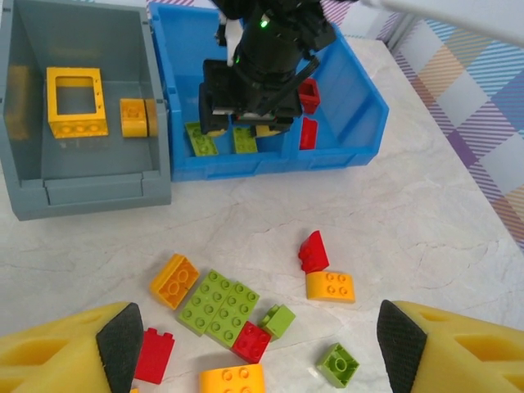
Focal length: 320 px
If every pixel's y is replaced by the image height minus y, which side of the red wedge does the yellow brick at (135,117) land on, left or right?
Left.

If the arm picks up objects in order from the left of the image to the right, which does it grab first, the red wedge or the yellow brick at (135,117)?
The yellow brick.

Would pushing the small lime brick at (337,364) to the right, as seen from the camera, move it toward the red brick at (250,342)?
No.

